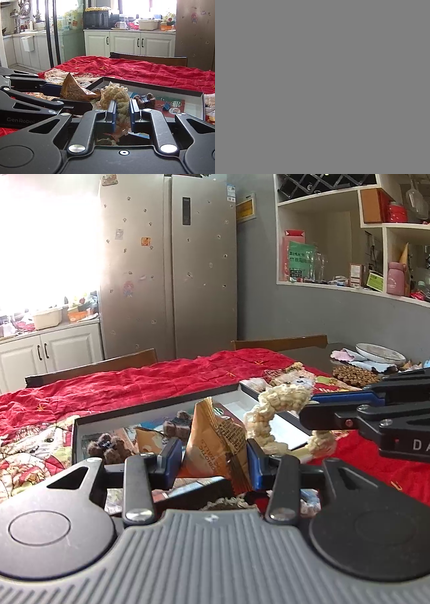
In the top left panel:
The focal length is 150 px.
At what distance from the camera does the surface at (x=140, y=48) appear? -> Close to 187.0 cm.
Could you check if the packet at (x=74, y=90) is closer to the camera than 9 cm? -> No
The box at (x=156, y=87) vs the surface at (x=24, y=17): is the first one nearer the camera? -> Yes
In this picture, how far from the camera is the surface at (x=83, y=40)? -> Approximately 242.4 cm.
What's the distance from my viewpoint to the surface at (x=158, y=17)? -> Close to 188.9 cm.
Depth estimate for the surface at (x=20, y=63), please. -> Its depth is about 331.0 cm.
